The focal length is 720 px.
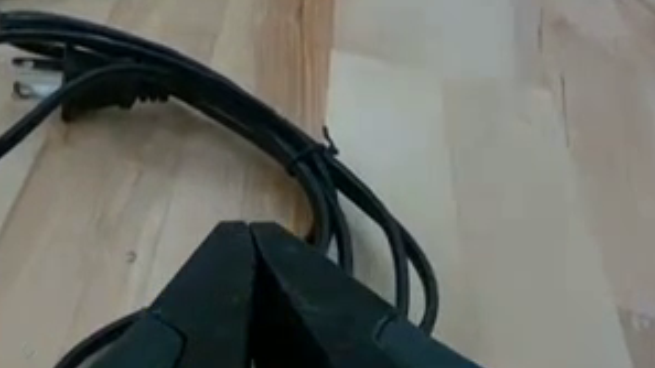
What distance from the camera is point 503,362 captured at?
21.6 centimetres

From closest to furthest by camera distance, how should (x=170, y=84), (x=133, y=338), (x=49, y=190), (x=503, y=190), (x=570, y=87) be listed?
(x=133, y=338) < (x=49, y=190) < (x=170, y=84) < (x=503, y=190) < (x=570, y=87)

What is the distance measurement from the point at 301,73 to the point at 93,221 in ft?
0.359

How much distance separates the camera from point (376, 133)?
10.62 inches

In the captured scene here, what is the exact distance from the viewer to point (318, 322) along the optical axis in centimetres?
7.4

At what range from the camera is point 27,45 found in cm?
24.1

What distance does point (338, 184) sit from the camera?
0.238 m

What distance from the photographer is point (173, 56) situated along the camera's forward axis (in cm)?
23.6

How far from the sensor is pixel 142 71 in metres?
0.231

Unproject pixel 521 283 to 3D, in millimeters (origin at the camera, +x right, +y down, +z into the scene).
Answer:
(58, 30, 239)

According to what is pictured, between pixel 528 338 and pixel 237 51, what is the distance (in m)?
0.147

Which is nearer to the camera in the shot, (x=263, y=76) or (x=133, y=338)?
(x=133, y=338)

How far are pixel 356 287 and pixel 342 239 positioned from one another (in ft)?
0.461

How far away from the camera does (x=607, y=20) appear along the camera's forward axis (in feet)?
1.204

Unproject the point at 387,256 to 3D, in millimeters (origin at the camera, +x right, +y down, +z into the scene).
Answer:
(17, 22, 232)

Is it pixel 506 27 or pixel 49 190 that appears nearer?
pixel 49 190

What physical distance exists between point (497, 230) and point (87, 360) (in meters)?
0.139

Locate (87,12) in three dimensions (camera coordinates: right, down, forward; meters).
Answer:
(-0.099, -0.071, 0.279)

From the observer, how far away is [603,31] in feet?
1.178

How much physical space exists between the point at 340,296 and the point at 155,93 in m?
0.177

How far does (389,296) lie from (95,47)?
4.91 inches

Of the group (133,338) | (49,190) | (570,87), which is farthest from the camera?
(570,87)

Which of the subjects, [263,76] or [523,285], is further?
[263,76]
